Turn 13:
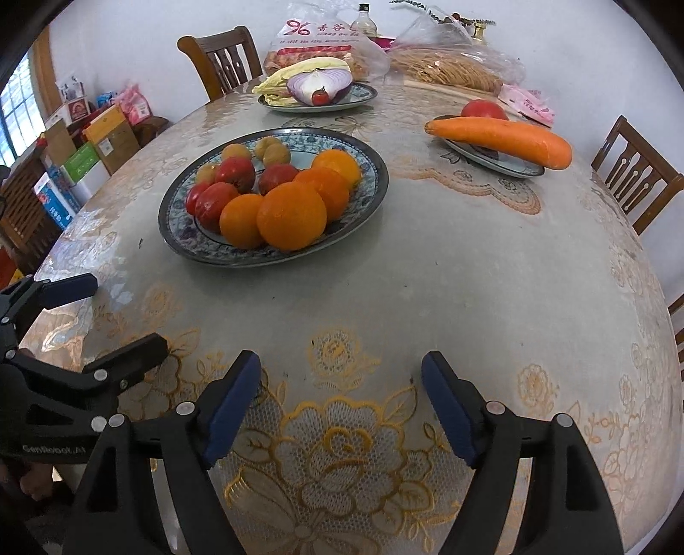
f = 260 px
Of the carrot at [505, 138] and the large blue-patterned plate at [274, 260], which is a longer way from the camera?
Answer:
My answer is the carrot.
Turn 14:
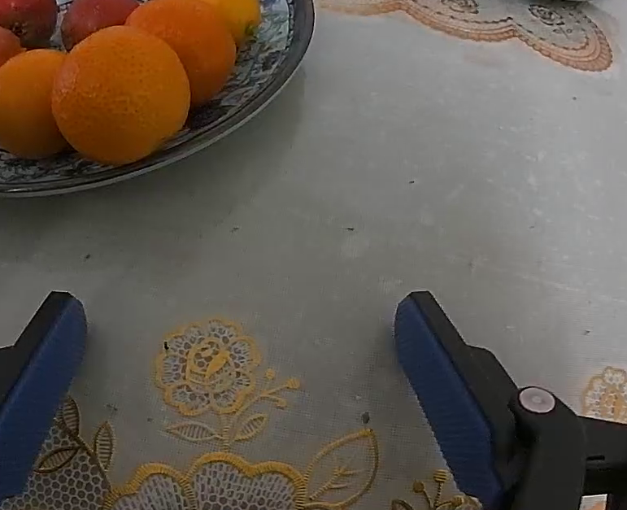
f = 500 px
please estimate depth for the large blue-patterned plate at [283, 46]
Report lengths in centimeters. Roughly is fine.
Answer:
16 cm or so.
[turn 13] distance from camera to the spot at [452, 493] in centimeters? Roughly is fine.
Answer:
Its depth is about 8 cm.
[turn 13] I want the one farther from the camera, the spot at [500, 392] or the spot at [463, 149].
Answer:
It would be the spot at [463, 149].
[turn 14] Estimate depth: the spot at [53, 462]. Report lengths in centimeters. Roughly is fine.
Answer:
I'd estimate 10 cm.
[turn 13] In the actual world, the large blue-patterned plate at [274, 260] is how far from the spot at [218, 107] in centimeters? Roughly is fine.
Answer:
Around 43 cm.
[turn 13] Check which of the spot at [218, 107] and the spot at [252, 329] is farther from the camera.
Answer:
My answer is the spot at [218, 107].
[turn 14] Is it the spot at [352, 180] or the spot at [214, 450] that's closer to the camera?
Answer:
I'd say the spot at [214, 450].
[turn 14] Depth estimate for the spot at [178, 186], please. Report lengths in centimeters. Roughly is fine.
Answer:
About 14 cm.
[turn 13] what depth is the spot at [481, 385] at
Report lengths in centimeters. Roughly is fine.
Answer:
That's 11 cm.
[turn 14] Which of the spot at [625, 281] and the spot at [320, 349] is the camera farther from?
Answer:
That would be the spot at [625, 281].
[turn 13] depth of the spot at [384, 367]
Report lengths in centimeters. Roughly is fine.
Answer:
I'd say 12 cm.
